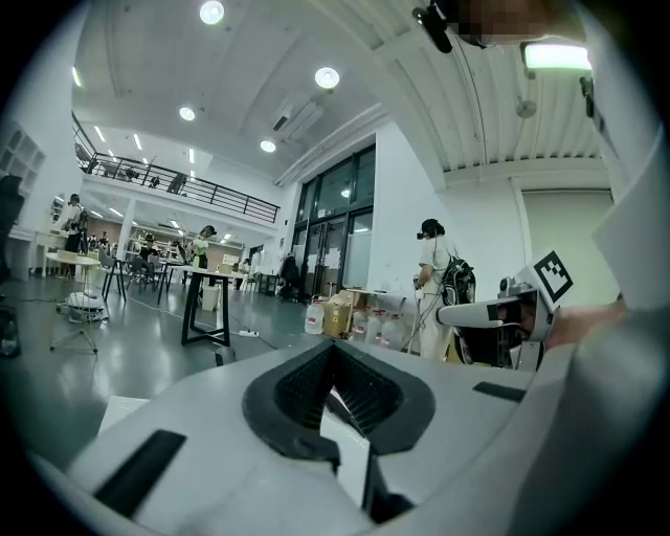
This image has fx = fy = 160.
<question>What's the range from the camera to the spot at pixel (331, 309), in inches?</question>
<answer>90.4</answer>
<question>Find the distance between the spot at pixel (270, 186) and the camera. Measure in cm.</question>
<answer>588.2</answer>
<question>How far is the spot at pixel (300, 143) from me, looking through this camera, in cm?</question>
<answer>451.5</answer>
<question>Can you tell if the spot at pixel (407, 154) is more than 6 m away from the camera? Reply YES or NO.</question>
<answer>NO.</answer>
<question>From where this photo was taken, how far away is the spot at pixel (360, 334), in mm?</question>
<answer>2075</answer>
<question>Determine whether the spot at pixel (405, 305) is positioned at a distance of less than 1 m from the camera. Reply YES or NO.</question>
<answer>NO.</answer>
